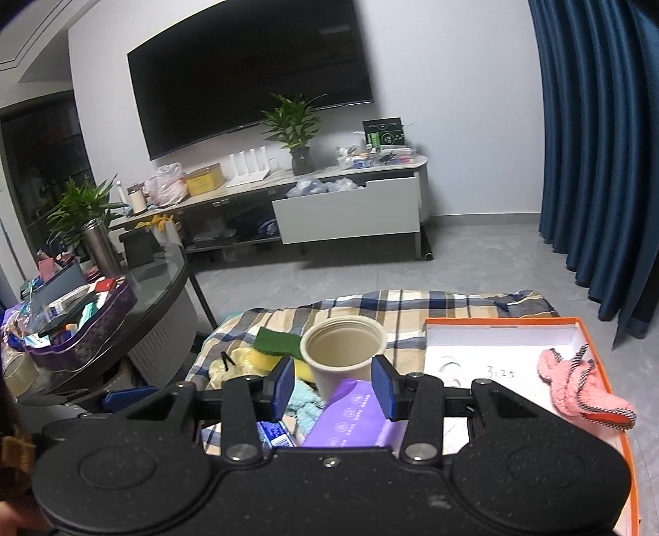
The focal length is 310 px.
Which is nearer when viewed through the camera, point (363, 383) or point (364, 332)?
point (363, 383)

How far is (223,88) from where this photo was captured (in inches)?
53.80

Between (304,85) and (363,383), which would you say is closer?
(363,383)

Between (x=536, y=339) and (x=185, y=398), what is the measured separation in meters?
0.43

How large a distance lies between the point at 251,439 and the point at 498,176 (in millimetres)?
1834

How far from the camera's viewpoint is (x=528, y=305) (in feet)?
1.38

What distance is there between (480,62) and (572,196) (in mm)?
820

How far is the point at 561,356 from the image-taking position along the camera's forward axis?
331 mm

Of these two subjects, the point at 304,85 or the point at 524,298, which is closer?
the point at 524,298

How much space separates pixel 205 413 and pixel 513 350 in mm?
409

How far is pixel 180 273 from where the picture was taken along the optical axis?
68.8 centimetres

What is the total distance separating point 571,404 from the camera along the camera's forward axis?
237 mm

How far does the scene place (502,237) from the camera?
4.891ft

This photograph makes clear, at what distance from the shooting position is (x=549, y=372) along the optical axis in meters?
0.30

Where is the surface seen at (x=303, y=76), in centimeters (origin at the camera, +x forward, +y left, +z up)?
(129.2, 14.4, 108.1)

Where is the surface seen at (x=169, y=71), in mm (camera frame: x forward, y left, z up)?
(1316, 977, 1312)

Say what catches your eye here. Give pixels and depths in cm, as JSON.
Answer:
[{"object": "pink sock", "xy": [584, 390], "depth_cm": 22.8}, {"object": "cup", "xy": [344, 349], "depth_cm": 35.3}, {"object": "box", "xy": [506, 322], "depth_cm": 36.8}]

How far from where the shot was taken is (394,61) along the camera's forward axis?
123.7cm
